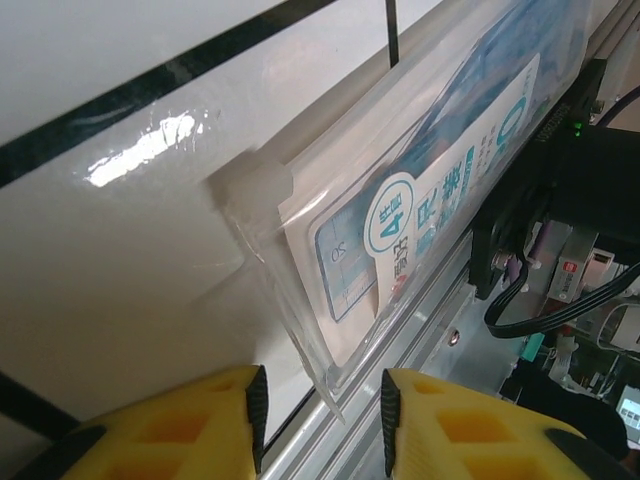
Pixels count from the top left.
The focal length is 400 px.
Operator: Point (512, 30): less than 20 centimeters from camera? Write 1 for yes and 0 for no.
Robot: 1
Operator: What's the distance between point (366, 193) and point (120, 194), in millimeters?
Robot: Around 66 millimeters, point to point.
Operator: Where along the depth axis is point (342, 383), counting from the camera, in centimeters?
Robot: About 14.0 centimeters from the camera.
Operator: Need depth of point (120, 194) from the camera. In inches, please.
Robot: 2.2 inches, roughly.
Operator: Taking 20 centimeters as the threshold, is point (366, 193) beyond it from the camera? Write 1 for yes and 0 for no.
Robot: 0
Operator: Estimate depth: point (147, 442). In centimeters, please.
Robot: Roughly 6.1 centimeters.
